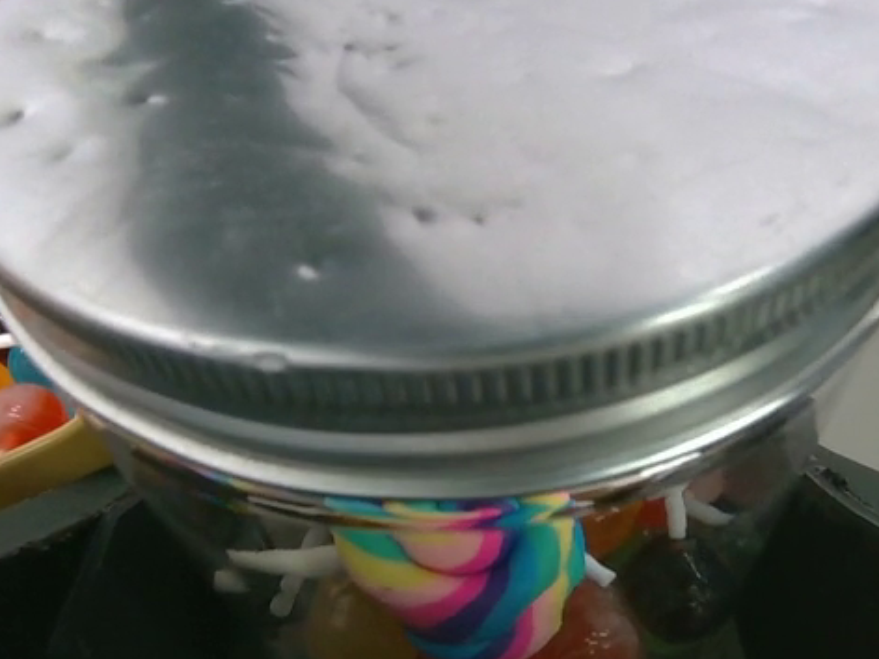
> If I'm looking through this camera, how far away is the lid?
50 millimeters
> how far is the lid off the gripper centerline, left or right?
left by 3 millimeters
